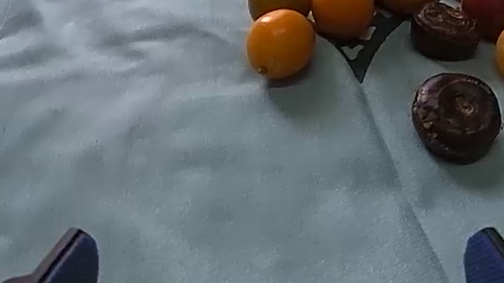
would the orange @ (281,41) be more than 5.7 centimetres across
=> No
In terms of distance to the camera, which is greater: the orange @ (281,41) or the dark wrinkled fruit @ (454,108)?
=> Of the two, the orange @ (281,41) and the dark wrinkled fruit @ (454,108), the farther is the orange.
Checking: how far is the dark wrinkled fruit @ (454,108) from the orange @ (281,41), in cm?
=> Between the dark wrinkled fruit @ (454,108) and the orange @ (281,41), the distance is 9.2 centimetres.
